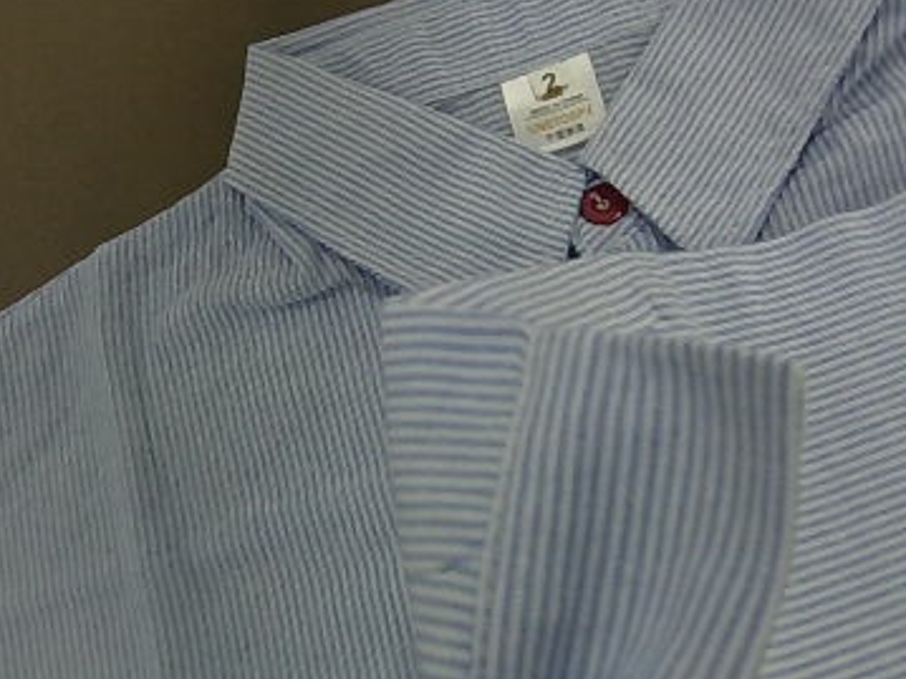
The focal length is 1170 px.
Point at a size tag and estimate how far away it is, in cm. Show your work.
Position in the image: (556, 104)
Endpoints: (511, 122), (599, 93)
Size in the image = sqrt((599 - 511)^2 + (122 - 93)^2) = 93 px
True size: about 2.5 cm
Depth = focal length * true size / size in the image = 1170 * 2.5 / 93 = 31.5 cm
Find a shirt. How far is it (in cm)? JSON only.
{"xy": [826, 546], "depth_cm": 27.3}
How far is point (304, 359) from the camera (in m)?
0.321
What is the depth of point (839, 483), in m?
0.276
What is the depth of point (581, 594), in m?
0.173
